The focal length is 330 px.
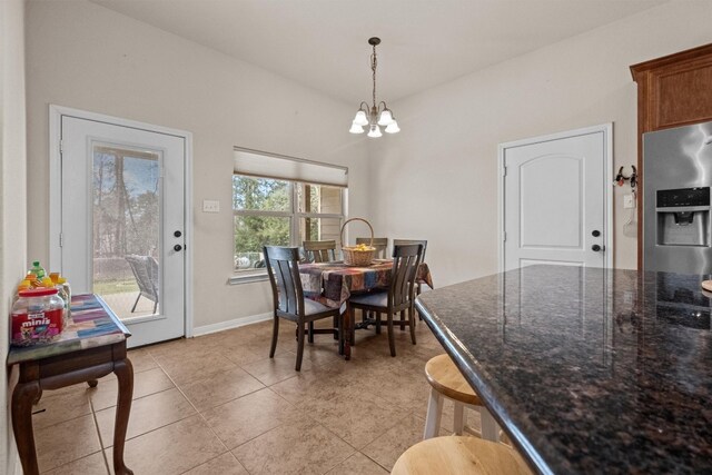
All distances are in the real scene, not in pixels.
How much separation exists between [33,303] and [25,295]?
44 mm

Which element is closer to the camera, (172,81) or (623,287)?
(623,287)

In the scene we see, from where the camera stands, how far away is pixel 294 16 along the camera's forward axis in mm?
2920

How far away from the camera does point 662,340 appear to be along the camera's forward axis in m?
0.55

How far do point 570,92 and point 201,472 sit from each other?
4.12m

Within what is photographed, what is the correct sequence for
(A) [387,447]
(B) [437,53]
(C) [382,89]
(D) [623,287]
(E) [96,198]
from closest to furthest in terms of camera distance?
(D) [623,287] < (A) [387,447] < (E) [96,198] < (B) [437,53] < (C) [382,89]

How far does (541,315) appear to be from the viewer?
2.36ft

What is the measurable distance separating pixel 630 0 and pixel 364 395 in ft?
12.2

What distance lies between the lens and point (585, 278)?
4.08 feet

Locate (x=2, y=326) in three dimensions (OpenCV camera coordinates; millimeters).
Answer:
(-1107, 279, 1048)

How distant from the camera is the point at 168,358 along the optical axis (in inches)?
109

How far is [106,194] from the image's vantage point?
2828mm

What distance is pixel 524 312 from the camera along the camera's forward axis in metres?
0.75

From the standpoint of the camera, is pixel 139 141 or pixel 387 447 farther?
pixel 139 141

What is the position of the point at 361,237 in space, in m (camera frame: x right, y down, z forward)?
(0.07, 0.00, 4.87)

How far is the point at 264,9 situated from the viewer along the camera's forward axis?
283cm

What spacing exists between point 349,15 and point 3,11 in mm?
2416

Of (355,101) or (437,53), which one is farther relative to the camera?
(355,101)

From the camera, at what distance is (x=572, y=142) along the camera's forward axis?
3.27 metres

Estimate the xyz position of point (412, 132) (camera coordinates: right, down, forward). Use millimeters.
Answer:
(773, -1438, 4598)

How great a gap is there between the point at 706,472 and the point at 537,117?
3.90m

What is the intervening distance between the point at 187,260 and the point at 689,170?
4077 millimetres

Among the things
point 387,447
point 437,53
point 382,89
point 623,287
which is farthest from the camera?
point 382,89
